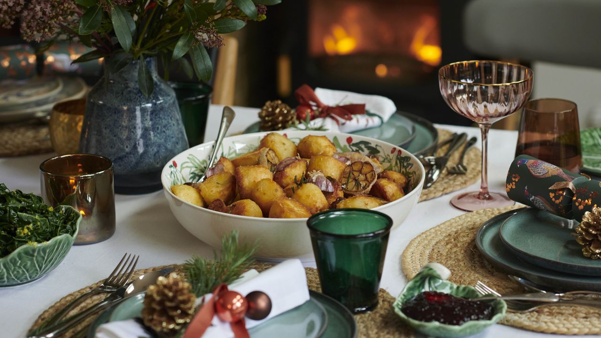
Tell me how wide the pink coupe glass at (484, 109) is.
Answer: About 93 millimetres
The stacked plate at (288, 323) — how long is it?
Answer: About 240 millimetres
Give me the range from the camera to the pink coupe glass at (484, 109).
Answer: About 1212 millimetres
larger object among the woven round placemat at (366, 322) and the green ceramic plate at (397, 132)?
Answer: The woven round placemat
